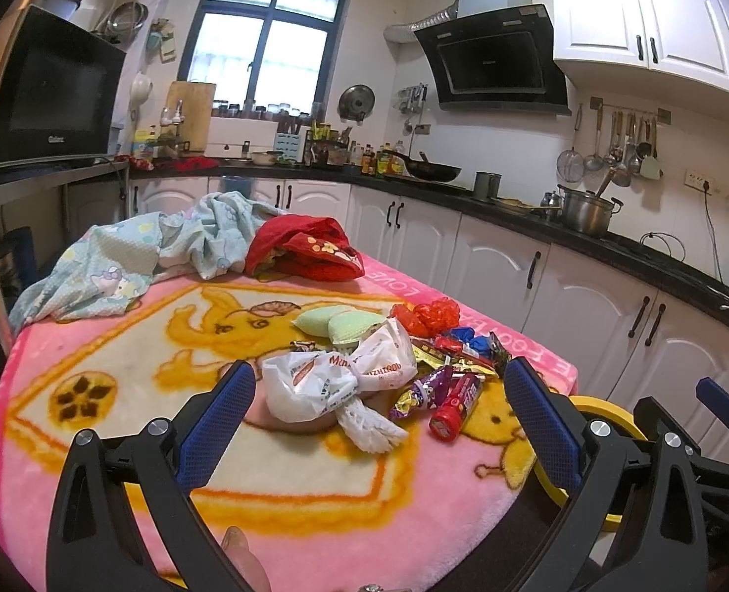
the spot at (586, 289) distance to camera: 73.4 cm.
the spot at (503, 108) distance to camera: 129.8 cm.
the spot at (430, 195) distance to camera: 122.8 cm.
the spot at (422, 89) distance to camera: 182.8 cm.
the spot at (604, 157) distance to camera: 95.7 cm.
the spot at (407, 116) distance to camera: 200.5 cm.
